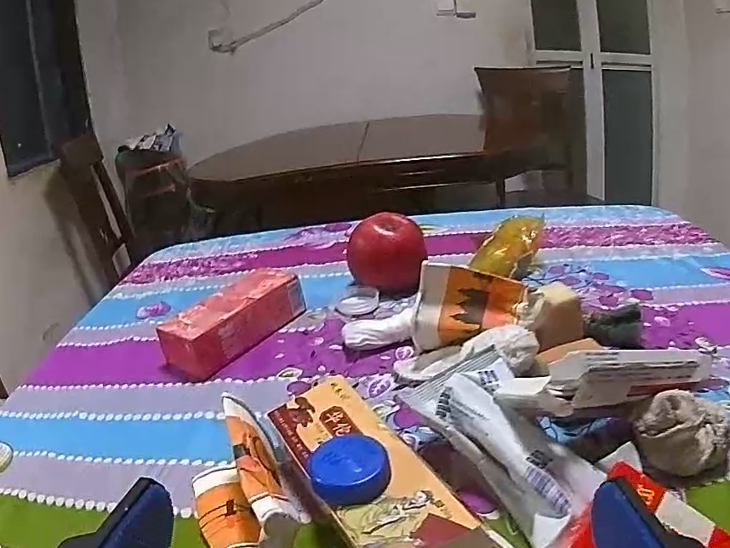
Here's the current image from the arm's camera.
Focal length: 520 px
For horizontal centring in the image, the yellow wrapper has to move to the left.
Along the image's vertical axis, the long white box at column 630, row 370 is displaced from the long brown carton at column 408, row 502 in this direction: up.
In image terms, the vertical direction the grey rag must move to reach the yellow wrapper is up.
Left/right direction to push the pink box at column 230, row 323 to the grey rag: right.
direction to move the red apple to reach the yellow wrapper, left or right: right
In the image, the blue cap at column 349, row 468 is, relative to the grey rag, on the left.
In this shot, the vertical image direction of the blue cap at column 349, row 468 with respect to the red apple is down.
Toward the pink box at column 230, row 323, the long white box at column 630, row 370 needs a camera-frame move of 252 millimetres to the left, 26 millimetres up and 175 millimetres forward.
